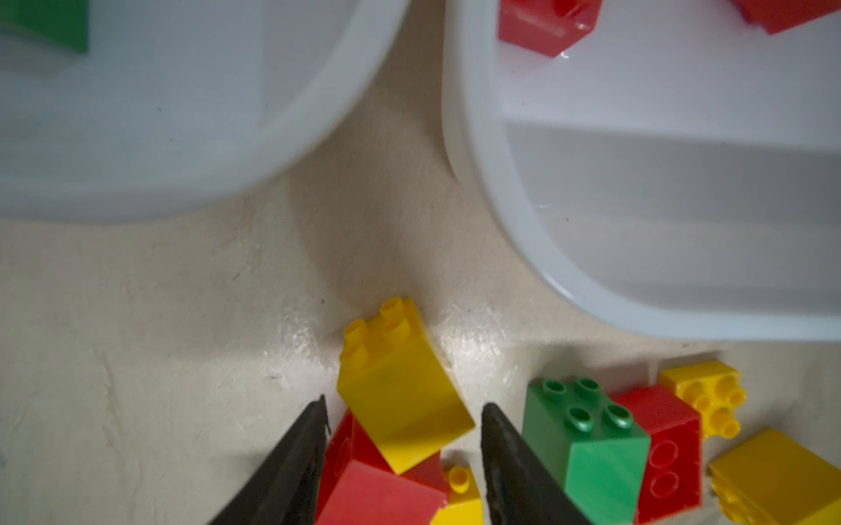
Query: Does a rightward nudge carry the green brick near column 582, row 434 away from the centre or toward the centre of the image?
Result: away from the centre
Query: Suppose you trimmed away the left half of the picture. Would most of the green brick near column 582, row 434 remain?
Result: yes
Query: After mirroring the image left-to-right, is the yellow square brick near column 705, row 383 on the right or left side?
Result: left
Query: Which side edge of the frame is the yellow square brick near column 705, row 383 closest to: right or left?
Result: right
